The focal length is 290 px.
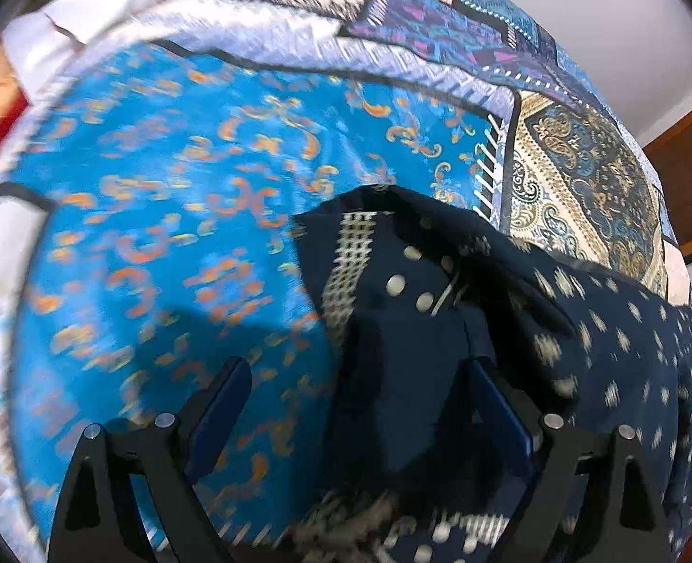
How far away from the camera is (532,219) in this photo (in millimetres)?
149

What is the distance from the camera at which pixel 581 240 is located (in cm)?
14.2

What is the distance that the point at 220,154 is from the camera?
0.402 feet

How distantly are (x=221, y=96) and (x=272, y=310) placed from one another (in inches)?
4.61

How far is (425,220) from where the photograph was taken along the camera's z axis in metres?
0.118

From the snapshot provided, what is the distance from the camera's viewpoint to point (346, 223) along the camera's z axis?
0.128m

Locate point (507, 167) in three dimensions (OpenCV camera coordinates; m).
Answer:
(0.099, -0.070, 0.149)

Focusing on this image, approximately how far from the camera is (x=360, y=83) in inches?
5.40

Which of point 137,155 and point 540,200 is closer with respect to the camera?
point 137,155

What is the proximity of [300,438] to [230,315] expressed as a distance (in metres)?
0.065

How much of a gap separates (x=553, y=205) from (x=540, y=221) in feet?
0.057

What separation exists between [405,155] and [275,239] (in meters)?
0.081

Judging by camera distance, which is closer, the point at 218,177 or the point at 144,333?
the point at 144,333

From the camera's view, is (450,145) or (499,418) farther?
(450,145)

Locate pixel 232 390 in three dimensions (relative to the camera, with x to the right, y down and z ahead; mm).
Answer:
(-40, 38, 91)

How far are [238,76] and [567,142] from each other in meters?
0.221

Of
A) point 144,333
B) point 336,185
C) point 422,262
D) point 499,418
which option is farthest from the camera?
point 336,185

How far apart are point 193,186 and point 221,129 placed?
0.036 meters

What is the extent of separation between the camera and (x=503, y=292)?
103 millimetres

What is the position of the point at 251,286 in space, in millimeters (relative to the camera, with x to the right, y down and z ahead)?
(-42, 2, 125)

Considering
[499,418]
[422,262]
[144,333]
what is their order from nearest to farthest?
[499,418]
[144,333]
[422,262]

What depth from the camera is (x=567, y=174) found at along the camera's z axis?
0.146 metres

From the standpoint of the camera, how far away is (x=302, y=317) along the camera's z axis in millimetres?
134
